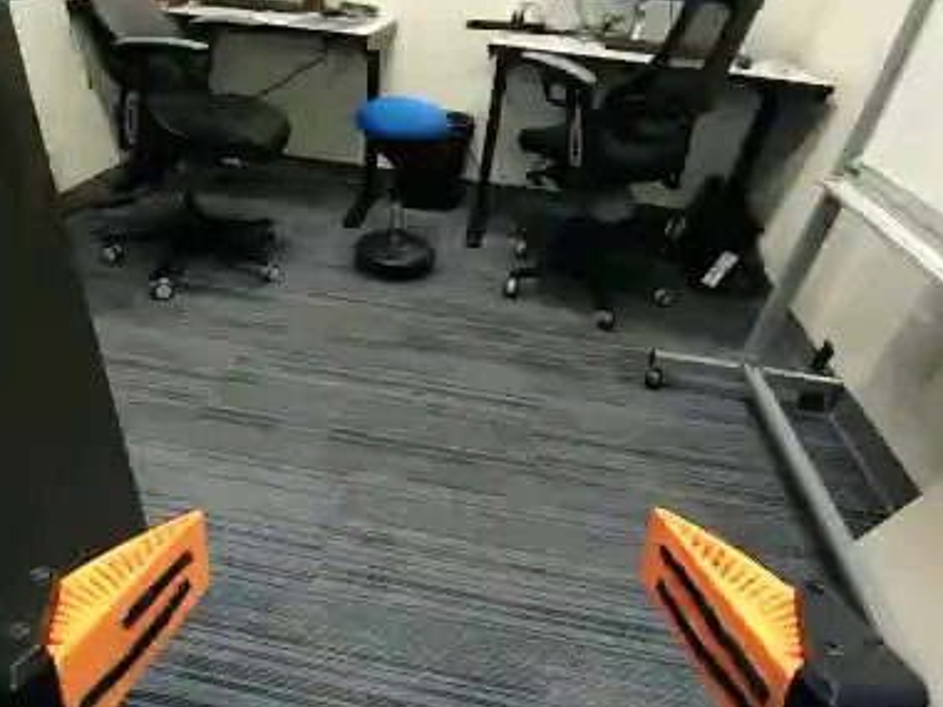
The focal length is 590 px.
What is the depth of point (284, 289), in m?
2.135
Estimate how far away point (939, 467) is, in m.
1.348
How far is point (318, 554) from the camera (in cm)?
124.3
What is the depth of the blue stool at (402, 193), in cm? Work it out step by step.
Real size ≈ 61.4 cm
Edges: (401, 279), (404, 98)
Size in the image = sqrt((404 - 401)^2 + (279 - 98)^2) = 181 px
Depth = focal length * real size / size in the image = 590 * 61.4 / 181 = 200.1 cm
